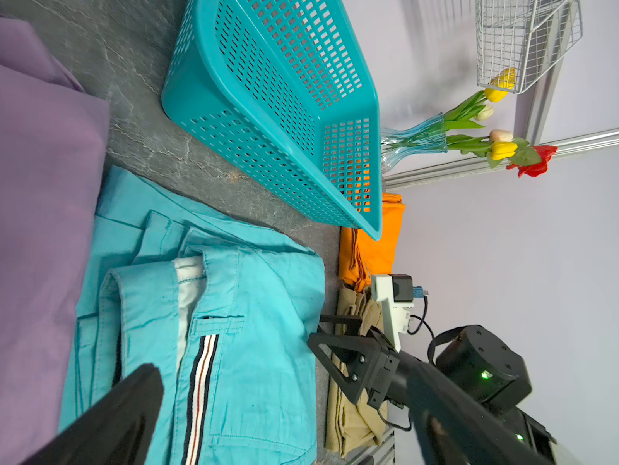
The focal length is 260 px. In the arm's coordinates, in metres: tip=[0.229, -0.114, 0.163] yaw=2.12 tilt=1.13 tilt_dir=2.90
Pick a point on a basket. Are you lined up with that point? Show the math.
Basket: at (270, 88)
Spot straight below the gripper: (103, 340)
Gap right in the image ≈ 0.180 m
Gap up in the image ≈ 0.298 m
Image right, in the arm's axes = (cos(yaw), sin(yaw)) = (cos(2.12), sin(2.12)) = (-0.522, 0.853)
Image up, in the arm's axes = (-sin(yaw), cos(yaw)) = (-0.853, -0.522)
Move = gap right · image right + gap up · image up = 0.180 · (-0.522, 0.853) + 0.298 · (-0.853, -0.522) = (-0.348, -0.002) m
New position = tip + move = (0.229, -0.114) + (-0.348, -0.002) = (-0.119, -0.116) m
Length of the move = √((-0.348)² + (-0.002)²) = 0.348 m
Lined up (within 0.02 m)? 0.348 ≥ 0.02, so no
